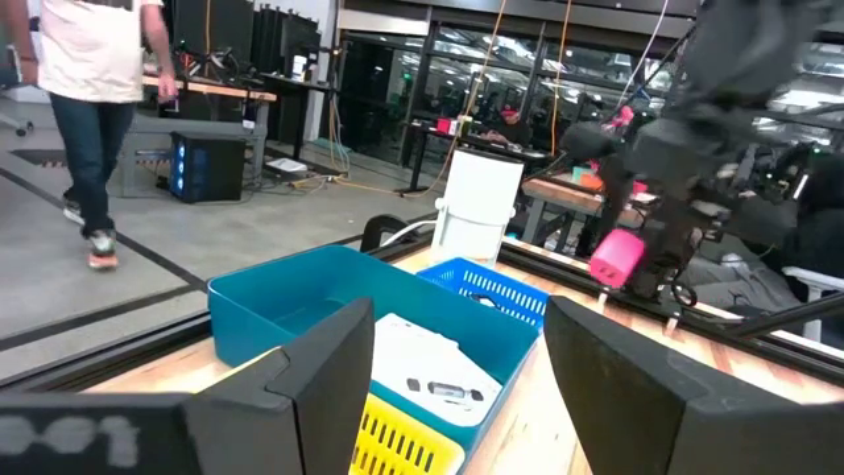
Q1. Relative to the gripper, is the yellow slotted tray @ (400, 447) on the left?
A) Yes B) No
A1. A)

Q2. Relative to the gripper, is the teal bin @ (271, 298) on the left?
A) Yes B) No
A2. A)

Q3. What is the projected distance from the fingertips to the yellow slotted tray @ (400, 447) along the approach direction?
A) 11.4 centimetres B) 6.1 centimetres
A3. A)

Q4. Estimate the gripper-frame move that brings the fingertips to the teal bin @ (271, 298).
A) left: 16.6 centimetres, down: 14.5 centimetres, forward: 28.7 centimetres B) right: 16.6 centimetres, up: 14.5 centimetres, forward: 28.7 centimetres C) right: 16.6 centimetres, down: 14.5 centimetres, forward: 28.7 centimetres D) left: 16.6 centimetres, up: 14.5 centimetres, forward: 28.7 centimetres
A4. A)

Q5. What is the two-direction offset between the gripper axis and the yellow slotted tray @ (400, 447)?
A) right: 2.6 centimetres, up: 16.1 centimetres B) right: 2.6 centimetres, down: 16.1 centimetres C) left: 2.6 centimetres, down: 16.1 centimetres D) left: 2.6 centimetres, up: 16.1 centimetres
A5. C)

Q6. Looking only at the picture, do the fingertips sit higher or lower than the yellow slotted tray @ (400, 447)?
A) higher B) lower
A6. A)

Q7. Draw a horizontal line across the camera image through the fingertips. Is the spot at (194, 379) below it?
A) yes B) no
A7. A)

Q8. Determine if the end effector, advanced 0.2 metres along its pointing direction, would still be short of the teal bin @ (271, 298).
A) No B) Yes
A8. B)

